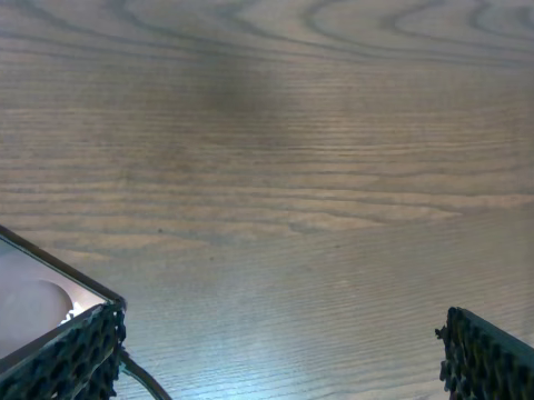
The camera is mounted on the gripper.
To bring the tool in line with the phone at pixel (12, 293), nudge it left.
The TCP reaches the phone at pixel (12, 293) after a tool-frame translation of 22.1 cm left, 12.0 cm down and 15.2 cm forward.
